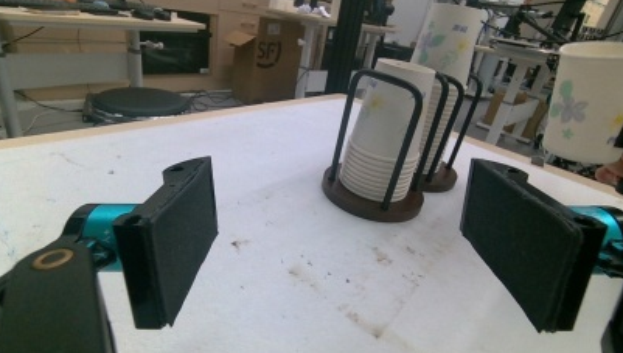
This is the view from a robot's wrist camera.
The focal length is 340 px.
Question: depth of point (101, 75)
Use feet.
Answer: 6.2 feet

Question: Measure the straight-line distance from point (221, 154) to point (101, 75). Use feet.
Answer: 6.3 feet

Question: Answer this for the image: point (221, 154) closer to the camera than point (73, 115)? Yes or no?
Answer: Yes

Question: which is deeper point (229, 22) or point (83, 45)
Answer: Point (229, 22)

